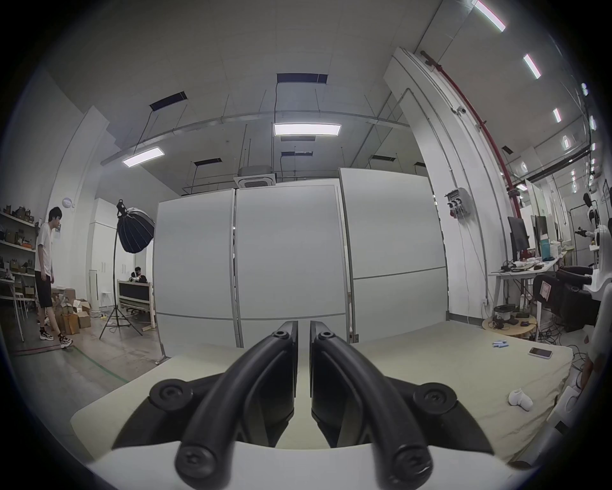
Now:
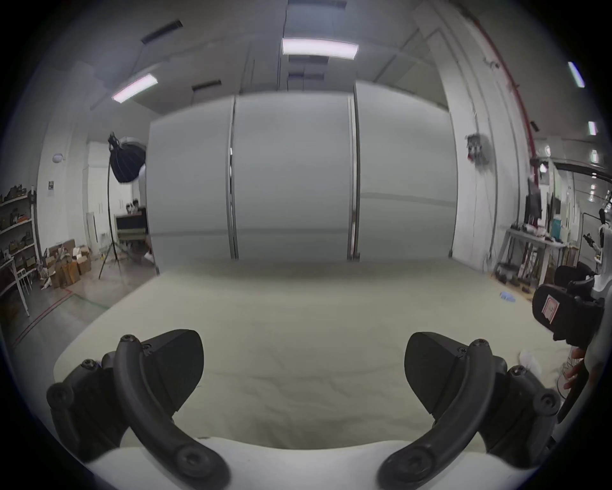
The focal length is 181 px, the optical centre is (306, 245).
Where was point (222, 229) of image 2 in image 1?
[226, 316]
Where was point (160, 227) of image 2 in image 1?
[166, 307]
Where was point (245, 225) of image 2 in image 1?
[248, 312]
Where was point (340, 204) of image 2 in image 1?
[336, 288]
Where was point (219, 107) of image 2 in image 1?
[221, 198]
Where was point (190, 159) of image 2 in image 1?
[196, 246]
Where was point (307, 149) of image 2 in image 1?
[301, 239]
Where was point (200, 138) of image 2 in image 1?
[205, 226]
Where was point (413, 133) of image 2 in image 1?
[396, 209]
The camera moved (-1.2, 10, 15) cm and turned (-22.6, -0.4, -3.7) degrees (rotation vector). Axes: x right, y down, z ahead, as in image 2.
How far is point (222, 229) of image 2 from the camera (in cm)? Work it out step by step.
Same point in image 1: (226, 316)
Lens distortion: too large to triangulate
Estimated depth ≈ 140.7 cm
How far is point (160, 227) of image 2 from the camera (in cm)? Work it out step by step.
Same point in image 1: (166, 307)
Lens distortion: too large to triangulate
Estimated depth ≈ 136.4 cm
